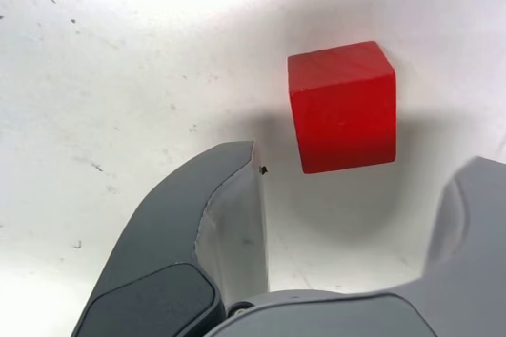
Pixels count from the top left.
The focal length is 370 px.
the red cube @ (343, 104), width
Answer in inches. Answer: Close to 1.5 inches.
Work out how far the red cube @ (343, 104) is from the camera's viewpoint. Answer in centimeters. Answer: About 14.0 centimeters from the camera.
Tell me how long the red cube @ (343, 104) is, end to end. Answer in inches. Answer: Around 2.1 inches long.
